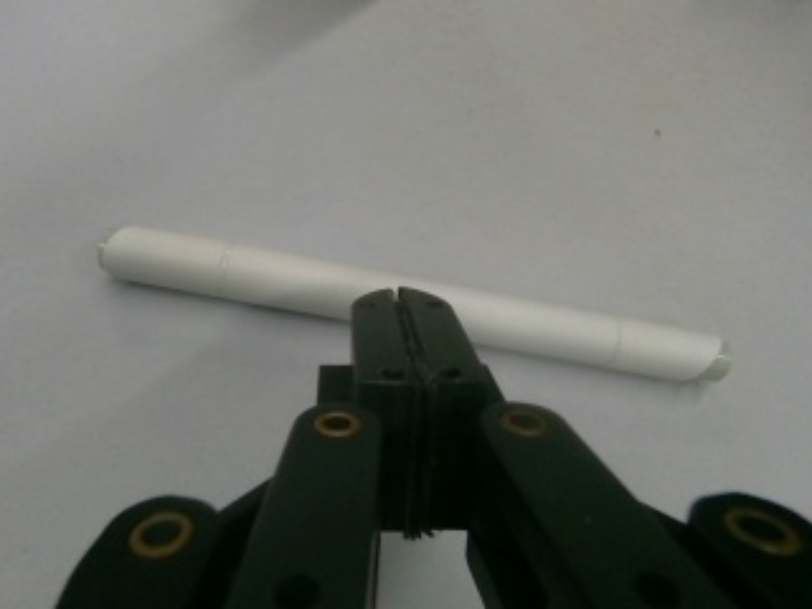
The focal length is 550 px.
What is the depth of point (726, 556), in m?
0.05
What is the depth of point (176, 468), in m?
0.12
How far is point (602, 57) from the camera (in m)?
0.18
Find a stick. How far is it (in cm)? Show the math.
Pixel: (232, 270)
Edges: (100, 248), (728, 364)
Span in pixels = √((728 − 100)² + (364 − 248)²) = 639 px
Actual span ≈ 14.8 cm
Distance from the camera = focal length × actual span / span in pixels = 550 × 14.8 / 639 = 12.7 cm
